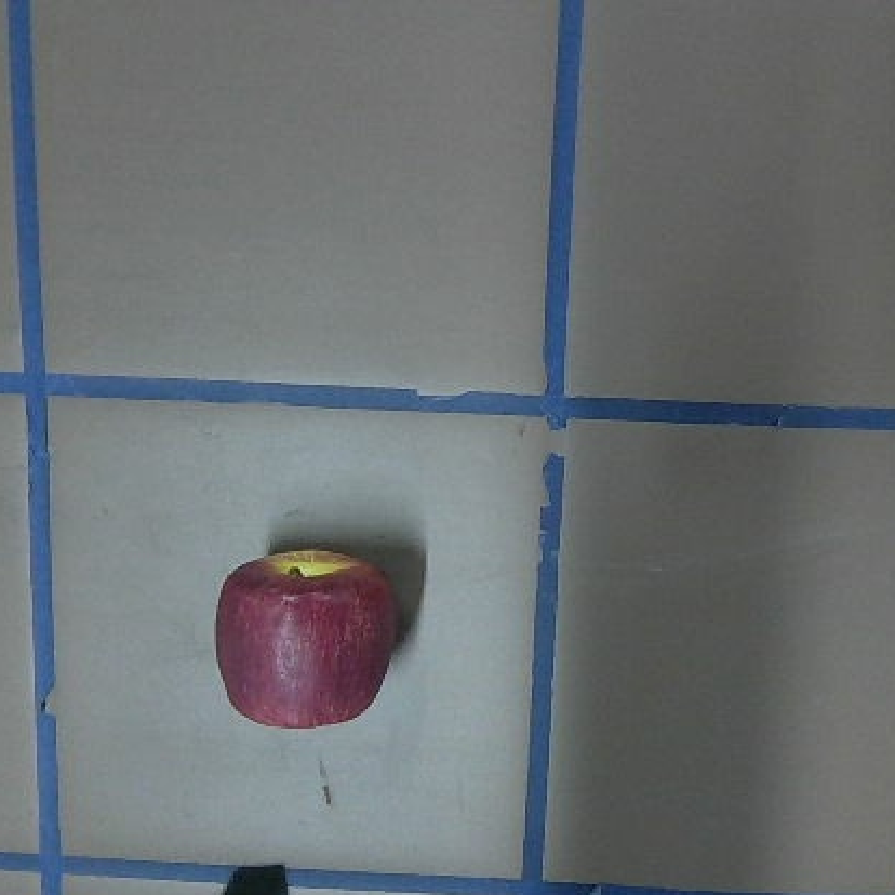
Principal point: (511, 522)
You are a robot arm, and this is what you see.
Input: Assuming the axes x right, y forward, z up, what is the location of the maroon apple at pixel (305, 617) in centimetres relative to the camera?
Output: (-8.3, 40.4, -3.8)
